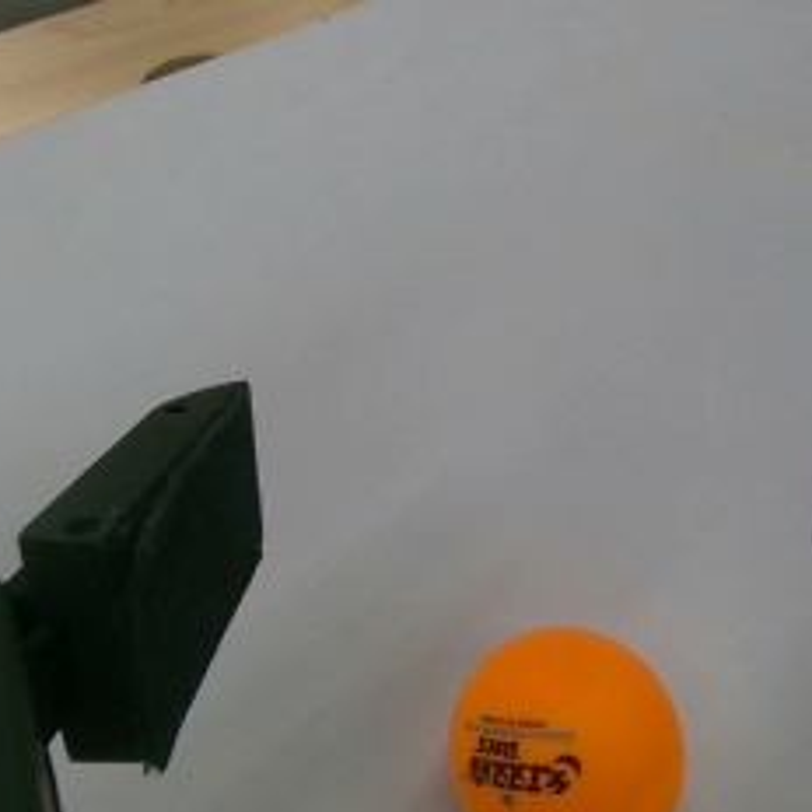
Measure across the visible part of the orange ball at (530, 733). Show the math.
Physical span ≈ 3.8 cm
Edge pixels: (449, 733), (680, 733)
Span in the image = 680 - 449 = 231 px
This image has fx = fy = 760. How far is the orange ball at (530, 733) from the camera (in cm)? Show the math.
Distance from the camera = focal length · physical span / span in the image = 760 · 3.8 / 231 = 12.5 cm
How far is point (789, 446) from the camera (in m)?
0.199
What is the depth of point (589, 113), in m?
0.281
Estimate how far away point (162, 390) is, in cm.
19.3
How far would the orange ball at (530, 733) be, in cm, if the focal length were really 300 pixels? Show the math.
Distance from the camera = focal length · physical span / span in the image = 300 · 3.8 / 231 = 4.9 cm
